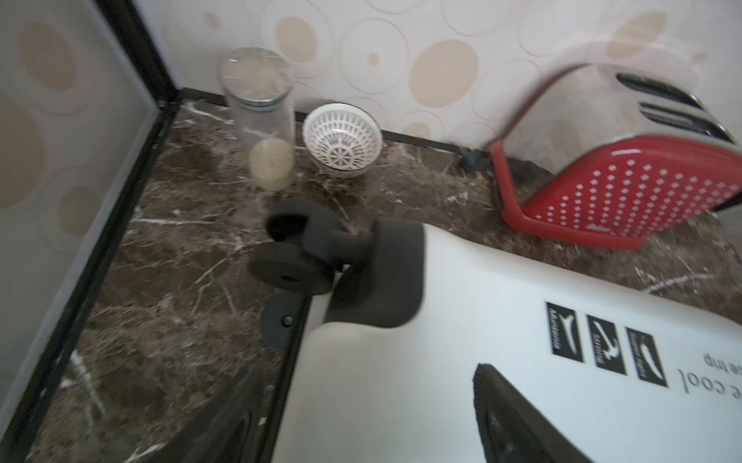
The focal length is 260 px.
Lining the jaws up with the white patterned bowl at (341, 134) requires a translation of 0.042 meters left and 0.031 meters up.
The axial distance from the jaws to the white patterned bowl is 0.369 meters.
